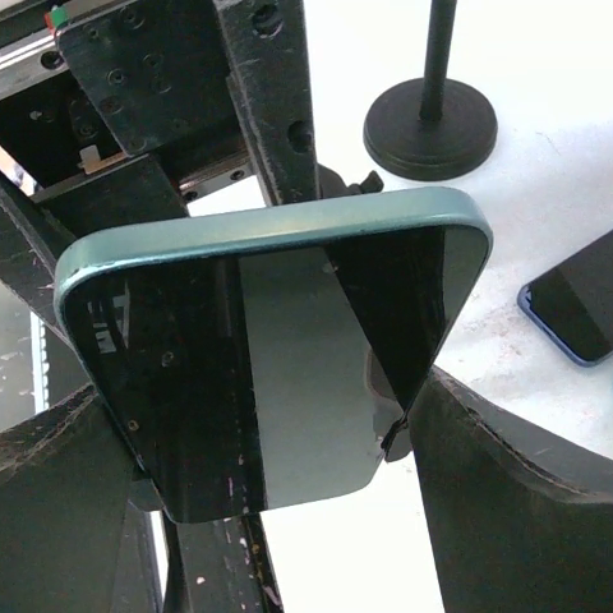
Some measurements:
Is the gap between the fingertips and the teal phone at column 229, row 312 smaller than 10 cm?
yes
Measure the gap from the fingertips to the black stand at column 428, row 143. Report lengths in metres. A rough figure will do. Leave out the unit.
0.37
